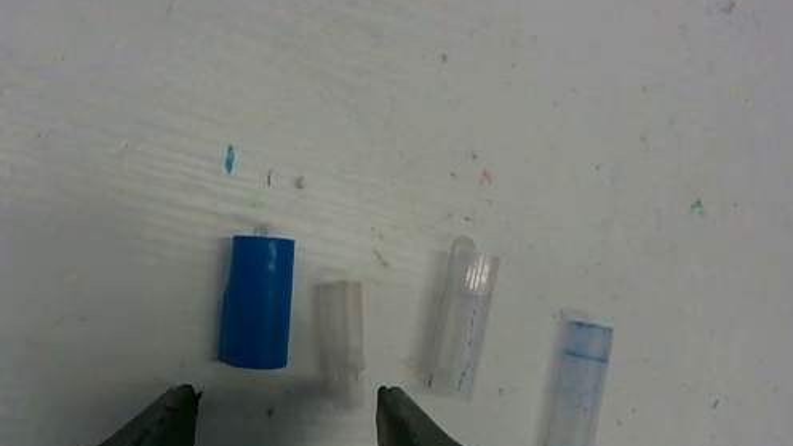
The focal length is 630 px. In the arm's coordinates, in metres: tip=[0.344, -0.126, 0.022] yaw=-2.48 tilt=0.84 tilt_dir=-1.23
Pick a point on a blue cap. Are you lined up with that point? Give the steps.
Blue cap: at (258, 294)
Where the gripper would land if lowered vertically: (281, 389)
Error right in the picture ≈ -0.009 m
Error up in the picture ≈ 0.025 m
Picture right, in the arm's axes = (cos(yaw), sin(yaw)) = (cos(-2.48), sin(-2.48)) = (-0.789, -0.614)
Picture up, in the arm's axes = (-sin(yaw), cos(yaw)) = (0.614, -0.789)
Move = error right × picture right + error up × picture up = -0.009 × (-0.789, -0.614) + 0.025 × (0.614, -0.789) = (0.022, -0.014) m
New position = tip + move = (0.344, -0.126) + (0.022, -0.014) = (0.366, -0.140) m
Length of the move = √(0.022² + (-0.014)²) = 0.026 m
Lined up (within 0.02 m)? 0.026 ≥ 0.02, so no
